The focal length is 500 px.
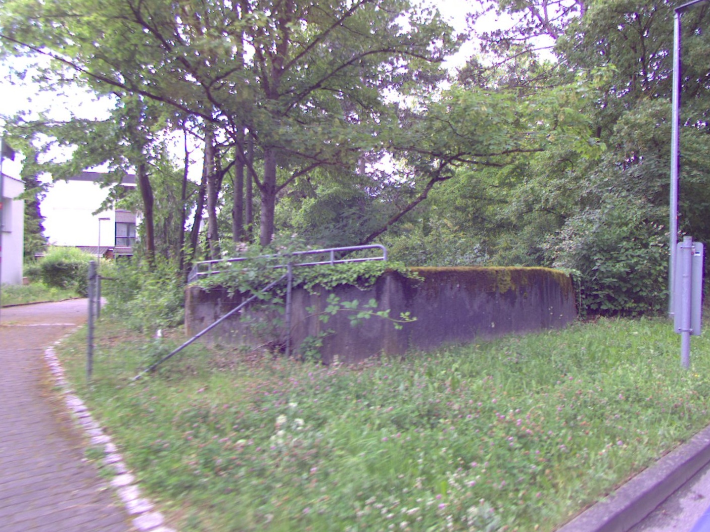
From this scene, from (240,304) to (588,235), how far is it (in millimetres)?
7714

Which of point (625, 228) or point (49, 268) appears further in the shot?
point (49, 268)

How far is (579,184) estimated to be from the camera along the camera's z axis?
43.7 ft

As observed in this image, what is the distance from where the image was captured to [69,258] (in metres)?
23.2

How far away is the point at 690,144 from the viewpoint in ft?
34.5

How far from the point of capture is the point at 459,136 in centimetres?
717

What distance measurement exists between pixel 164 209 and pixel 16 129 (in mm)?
7393

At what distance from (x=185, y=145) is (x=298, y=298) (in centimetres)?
1079

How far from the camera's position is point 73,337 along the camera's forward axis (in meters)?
6.96

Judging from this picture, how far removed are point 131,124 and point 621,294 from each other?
10.8 metres

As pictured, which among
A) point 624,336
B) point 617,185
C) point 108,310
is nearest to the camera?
point 624,336

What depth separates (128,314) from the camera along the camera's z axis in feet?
28.0

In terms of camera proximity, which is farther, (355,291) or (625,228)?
(625,228)

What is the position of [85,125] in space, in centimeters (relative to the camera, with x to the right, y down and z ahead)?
(-683, -343, 1228)

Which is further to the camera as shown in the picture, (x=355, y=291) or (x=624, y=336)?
(x=624, y=336)

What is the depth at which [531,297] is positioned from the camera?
26.0 feet

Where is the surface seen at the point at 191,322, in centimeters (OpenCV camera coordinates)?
(-229, 76, 696)

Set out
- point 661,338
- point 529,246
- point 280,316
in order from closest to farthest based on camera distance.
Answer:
1. point 280,316
2. point 661,338
3. point 529,246

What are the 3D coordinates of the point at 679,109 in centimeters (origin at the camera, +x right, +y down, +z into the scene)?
(642, -299, 1014)

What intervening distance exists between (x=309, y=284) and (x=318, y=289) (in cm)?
13

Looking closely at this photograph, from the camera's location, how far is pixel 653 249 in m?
10.1

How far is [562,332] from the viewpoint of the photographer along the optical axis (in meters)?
7.66

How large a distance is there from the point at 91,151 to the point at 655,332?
45.9 ft
